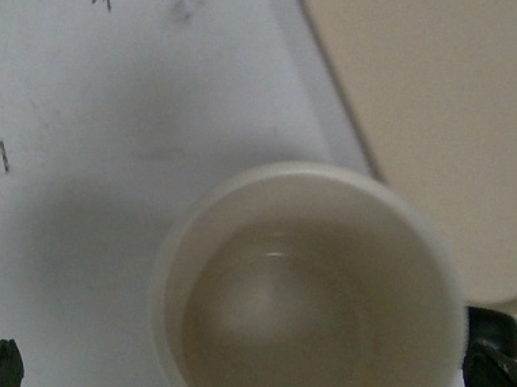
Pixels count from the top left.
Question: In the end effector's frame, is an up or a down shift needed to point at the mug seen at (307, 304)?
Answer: Down.

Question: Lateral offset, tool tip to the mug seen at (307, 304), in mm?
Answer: 49 mm right.

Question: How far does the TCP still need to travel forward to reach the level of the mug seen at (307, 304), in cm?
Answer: 12.0 cm.

